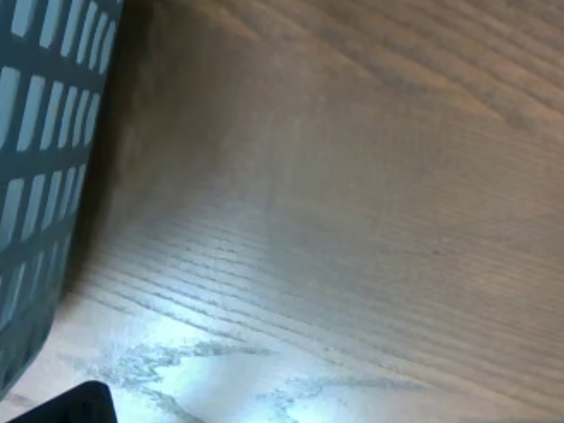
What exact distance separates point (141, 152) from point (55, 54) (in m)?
0.12

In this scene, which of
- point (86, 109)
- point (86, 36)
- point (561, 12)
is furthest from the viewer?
point (561, 12)

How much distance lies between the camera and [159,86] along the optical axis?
0.34 m

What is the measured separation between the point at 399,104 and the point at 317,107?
0.169 feet

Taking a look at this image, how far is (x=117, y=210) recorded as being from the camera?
1.146ft

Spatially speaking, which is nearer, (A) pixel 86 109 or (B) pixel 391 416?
(A) pixel 86 109

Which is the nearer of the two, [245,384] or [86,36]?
[86,36]

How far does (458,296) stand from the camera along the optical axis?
357mm

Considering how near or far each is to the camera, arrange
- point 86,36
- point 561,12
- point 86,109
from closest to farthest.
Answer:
point 86,36 → point 86,109 → point 561,12

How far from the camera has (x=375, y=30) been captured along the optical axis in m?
0.34

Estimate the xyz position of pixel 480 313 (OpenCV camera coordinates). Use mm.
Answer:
(133, 69, 358)

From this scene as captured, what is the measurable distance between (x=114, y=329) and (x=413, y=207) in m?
0.20

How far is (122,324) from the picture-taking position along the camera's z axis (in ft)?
1.17

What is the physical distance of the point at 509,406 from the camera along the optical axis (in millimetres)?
365

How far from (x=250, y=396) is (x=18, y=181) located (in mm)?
208

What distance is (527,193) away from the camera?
350 millimetres

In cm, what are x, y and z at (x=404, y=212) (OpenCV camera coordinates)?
(7.9, 0.1, 35.1)

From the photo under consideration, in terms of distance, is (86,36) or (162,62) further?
(162,62)

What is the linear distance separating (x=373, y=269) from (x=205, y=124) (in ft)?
0.45

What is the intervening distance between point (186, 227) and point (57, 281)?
0.07 metres

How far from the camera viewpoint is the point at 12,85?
0.624ft

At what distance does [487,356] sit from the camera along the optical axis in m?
0.36

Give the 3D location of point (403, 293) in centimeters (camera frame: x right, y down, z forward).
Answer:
(7.9, 5.3, 35.6)
